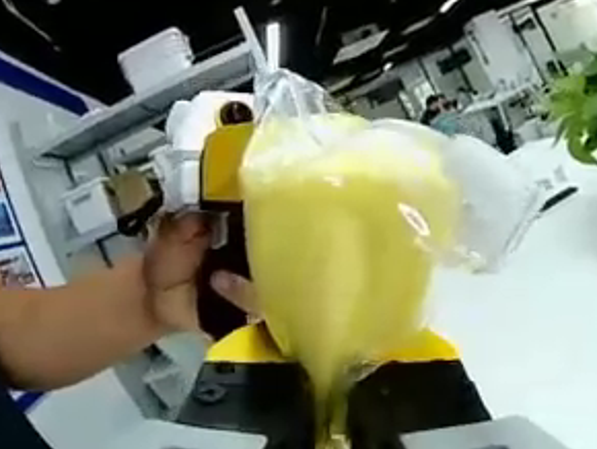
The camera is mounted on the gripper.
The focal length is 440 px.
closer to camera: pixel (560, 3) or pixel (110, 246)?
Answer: pixel (110, 246)
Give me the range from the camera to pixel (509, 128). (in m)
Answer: 4.96 m
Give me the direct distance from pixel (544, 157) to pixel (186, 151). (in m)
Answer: 1.38 m
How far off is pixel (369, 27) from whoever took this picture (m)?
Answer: 5.42 m
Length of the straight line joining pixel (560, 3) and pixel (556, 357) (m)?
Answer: 5.79 m
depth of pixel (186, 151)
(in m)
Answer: 0.25 m
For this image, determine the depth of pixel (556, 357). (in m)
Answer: 0.45 m
